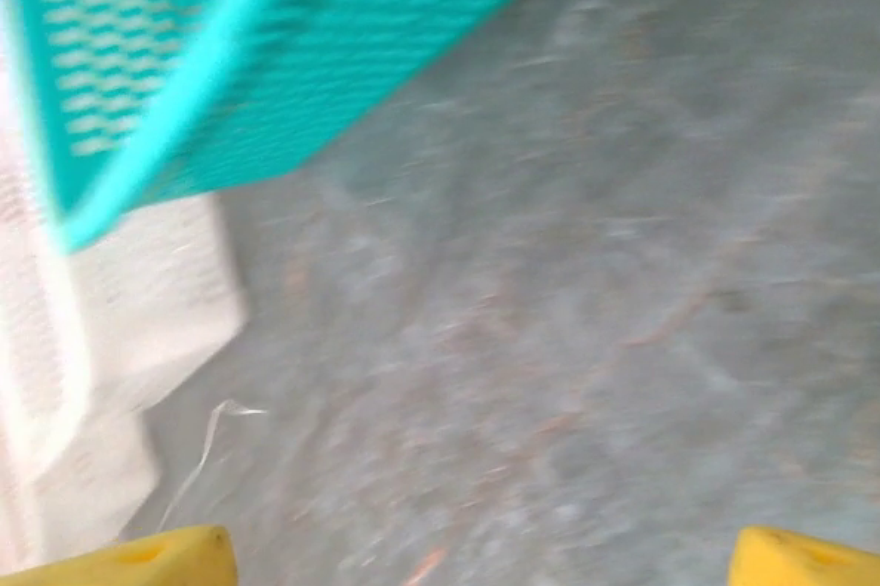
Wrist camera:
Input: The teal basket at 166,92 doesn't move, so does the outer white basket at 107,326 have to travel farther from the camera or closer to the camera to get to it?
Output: Closer
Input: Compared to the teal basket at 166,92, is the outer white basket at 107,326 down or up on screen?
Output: Down
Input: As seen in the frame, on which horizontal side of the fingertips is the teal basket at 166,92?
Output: Left
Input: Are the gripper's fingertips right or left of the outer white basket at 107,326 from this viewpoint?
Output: Right
